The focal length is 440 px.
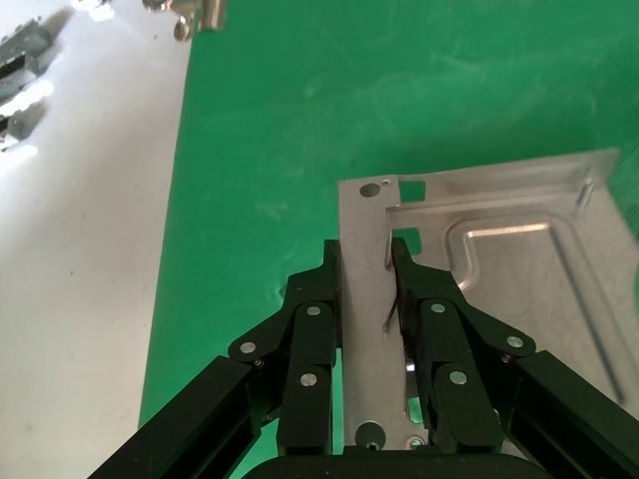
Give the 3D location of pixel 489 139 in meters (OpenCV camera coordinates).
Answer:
(0.082, -0.048, 0.206)

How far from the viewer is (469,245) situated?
17.7 centimetres

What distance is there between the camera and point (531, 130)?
7.90 inches

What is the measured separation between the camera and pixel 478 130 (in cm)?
21.0

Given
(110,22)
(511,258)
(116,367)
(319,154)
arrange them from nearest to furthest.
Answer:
(511,258) → (319,154) → (116,367) → (110,22)

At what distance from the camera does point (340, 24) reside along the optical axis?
0.842ft

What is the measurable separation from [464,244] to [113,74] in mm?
455

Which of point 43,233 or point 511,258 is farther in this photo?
point 43,233

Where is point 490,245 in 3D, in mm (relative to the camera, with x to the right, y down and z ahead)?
(70, 3, 176)

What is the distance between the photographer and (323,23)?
26.1cm

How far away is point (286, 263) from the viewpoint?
21.9cm

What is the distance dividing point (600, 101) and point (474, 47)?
6.7 centimetres

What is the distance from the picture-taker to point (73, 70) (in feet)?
1.67

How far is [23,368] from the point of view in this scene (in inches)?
15.74

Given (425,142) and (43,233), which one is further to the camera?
(43,233)

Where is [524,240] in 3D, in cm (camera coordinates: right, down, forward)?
(8.4, 0.1, 17.3)

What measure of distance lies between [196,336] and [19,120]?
0.43 m

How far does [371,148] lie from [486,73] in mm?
69

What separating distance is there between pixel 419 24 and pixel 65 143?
0.40 meters

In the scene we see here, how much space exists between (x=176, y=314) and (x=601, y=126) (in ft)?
0.74

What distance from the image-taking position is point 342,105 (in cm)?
23.9

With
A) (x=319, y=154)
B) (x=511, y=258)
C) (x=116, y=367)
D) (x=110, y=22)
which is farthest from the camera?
(x=110, y=22)
